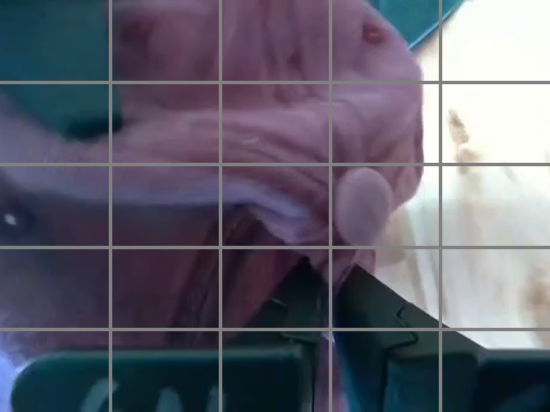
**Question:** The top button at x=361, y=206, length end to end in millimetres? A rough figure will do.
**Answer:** 20 millimetres

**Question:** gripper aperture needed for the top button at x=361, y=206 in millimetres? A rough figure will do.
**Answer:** 13 millimetres

